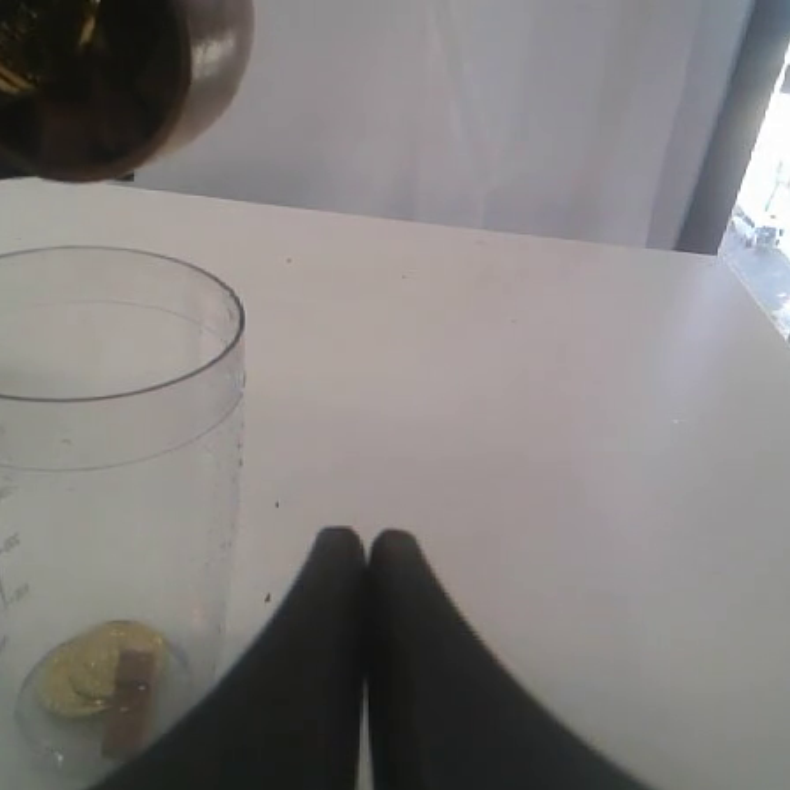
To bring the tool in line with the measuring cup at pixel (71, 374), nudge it left.
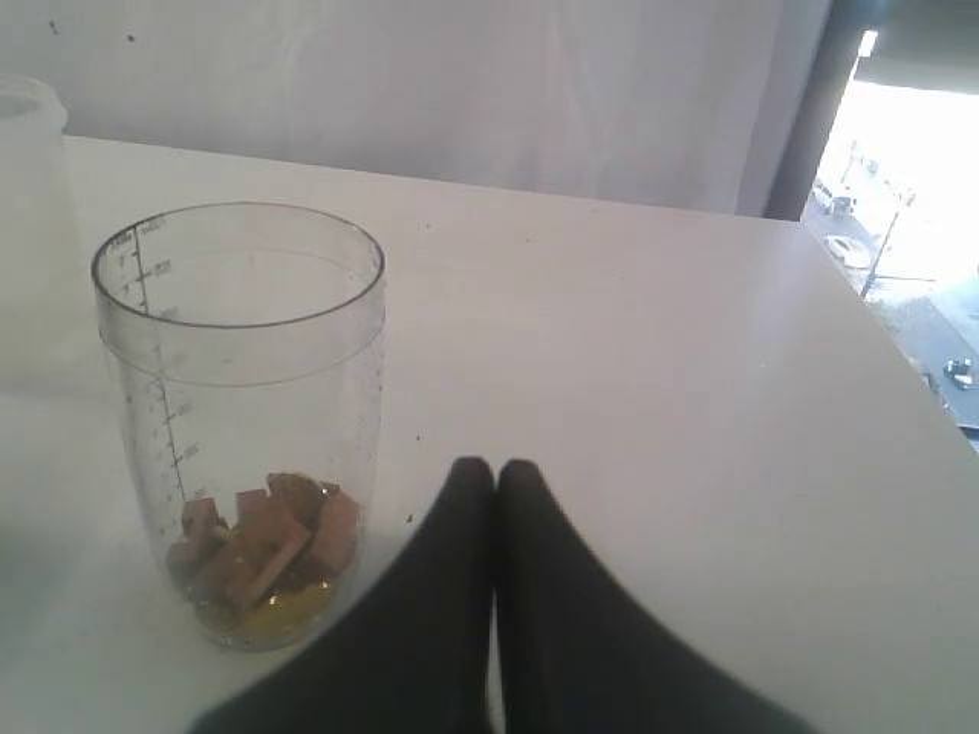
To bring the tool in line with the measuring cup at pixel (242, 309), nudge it left.
